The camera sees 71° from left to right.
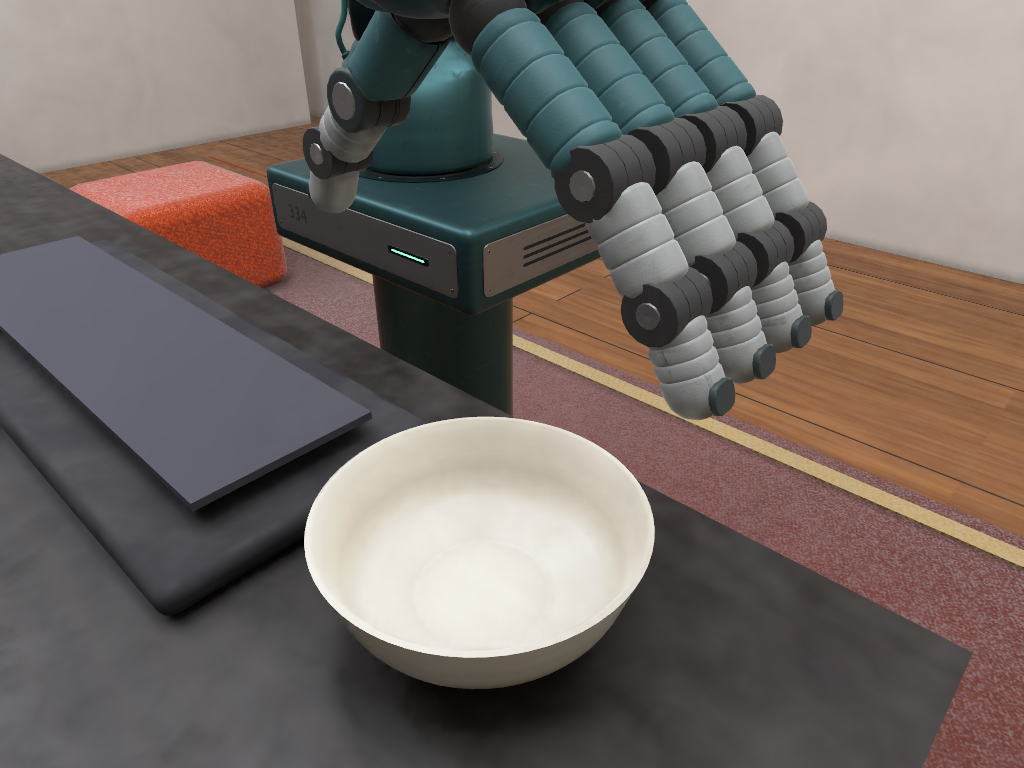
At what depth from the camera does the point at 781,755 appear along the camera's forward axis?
0.278 metres

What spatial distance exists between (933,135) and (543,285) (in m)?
1.454

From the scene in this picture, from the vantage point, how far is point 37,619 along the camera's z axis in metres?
0.335

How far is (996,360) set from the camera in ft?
6.694

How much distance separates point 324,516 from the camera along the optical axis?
1.054 feet

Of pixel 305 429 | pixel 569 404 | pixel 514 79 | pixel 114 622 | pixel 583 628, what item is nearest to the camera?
pixel 514 79

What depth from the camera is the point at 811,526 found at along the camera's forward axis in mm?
1437

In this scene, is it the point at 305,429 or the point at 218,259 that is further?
the point at 218,259

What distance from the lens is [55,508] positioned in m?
0.401

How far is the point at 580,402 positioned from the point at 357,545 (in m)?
1.506

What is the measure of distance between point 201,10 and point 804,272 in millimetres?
4685

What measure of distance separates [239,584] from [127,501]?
0.082 meters

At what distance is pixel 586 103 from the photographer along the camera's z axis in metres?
0.167

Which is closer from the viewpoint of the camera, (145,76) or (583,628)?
(583,628)

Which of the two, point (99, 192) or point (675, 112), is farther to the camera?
point (99, 192)

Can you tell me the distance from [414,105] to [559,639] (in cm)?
57.8

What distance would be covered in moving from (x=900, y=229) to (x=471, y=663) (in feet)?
9.599

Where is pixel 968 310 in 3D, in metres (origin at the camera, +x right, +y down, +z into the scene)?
(1.468, -0.236, 2.319)

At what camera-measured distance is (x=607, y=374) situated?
1932mm

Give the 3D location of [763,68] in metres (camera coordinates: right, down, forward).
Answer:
(0.979, -1.228, 2.807)

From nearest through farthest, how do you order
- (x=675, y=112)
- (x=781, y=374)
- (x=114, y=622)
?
(x=675, y=112)
(x=114, y=622)
(x=781, y=374)

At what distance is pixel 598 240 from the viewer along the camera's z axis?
0.562 ft

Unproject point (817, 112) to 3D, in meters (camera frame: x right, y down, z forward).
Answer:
(1.159, -1.030, 2.735)
